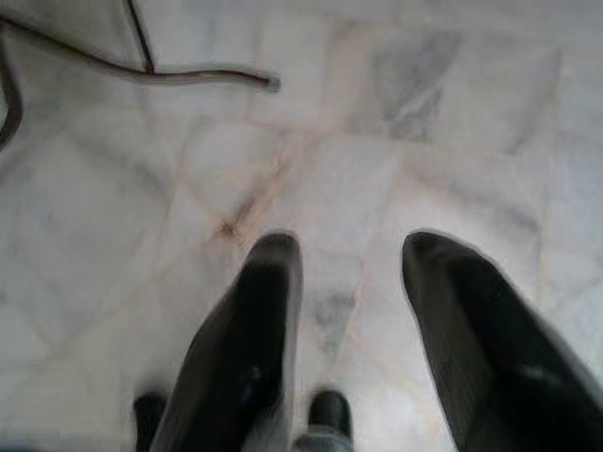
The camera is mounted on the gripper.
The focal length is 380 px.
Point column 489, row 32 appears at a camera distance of 31.1 in.
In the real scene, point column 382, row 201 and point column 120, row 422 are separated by 23.7 in, point to point.
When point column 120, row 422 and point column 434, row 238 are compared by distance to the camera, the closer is point column 434, row 238.
